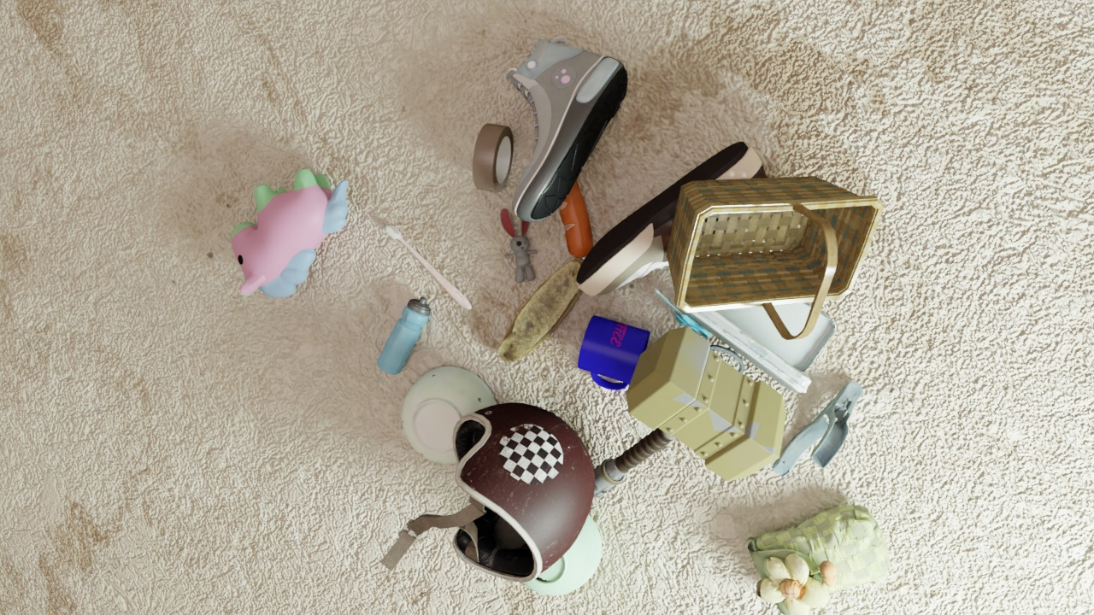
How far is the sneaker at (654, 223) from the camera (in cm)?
107.0
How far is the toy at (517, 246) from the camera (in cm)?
115.1
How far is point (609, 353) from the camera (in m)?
1.085
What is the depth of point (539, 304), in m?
1.128
